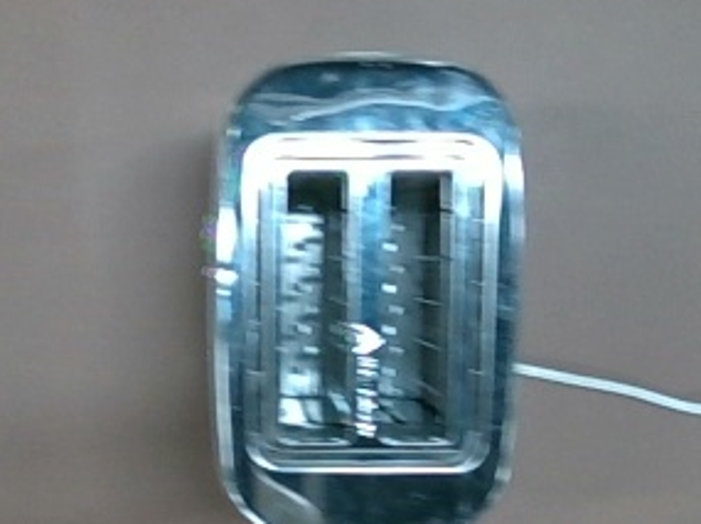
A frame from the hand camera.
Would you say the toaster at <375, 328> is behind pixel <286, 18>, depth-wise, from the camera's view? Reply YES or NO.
NO
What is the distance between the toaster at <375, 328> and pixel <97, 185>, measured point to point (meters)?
Around 0.263 meters
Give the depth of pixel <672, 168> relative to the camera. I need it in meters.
Around 0.693 meters
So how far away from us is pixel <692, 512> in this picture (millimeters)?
Around 696 millimeters
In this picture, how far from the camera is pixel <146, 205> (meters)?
Around 0.654 meters
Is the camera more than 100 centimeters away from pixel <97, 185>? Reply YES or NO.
NO
